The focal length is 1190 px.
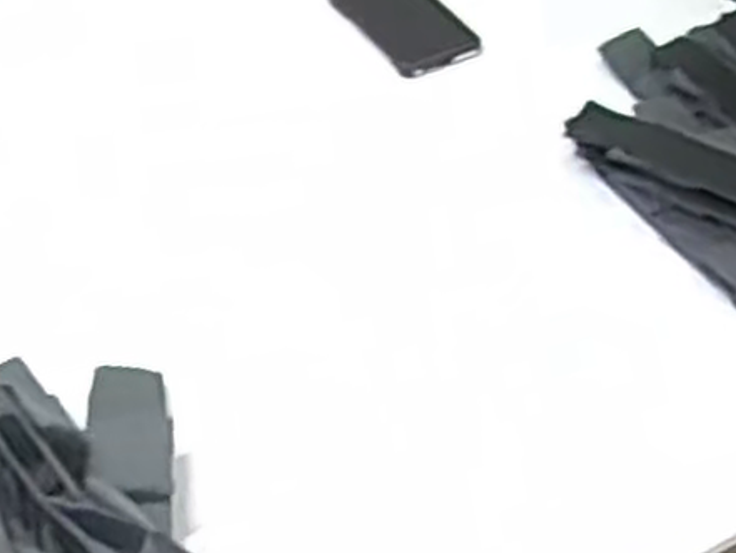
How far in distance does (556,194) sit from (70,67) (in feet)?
1.32

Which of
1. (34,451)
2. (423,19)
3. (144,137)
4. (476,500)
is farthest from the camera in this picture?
(423,19)

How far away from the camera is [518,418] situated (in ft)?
2.60

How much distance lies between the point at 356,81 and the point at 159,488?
1.435 feet

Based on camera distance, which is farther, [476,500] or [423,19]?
[423,19]

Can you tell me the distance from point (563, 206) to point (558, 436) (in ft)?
0.57

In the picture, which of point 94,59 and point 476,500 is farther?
point 94,59

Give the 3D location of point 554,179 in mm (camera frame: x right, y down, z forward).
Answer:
(135, -70, 868)

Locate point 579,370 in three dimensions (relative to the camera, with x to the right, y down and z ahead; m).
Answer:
(0.142, 0.063, 0.802)

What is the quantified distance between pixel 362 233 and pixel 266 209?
0.07 metres

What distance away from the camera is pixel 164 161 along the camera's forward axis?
88.5 cm

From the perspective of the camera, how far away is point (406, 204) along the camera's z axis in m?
0.87

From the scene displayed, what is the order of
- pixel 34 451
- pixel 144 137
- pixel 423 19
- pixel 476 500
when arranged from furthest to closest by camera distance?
pixel 423 19 → pixel 144 137 → pixel 476 500 → pixel 34 451

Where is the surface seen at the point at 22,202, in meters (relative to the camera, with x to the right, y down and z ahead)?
(-0.246, -0.052, 0.834)

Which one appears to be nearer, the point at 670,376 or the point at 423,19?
the point at 670,376

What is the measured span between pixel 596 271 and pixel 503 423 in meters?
0.13

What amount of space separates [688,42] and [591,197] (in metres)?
0.20

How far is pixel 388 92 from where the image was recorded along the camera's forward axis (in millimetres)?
942

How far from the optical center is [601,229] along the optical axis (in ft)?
2.77

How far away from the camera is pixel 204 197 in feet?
2.83

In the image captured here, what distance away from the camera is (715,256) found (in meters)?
0.81

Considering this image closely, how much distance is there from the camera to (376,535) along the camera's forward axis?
2.364 ft

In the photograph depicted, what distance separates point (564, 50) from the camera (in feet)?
3.24
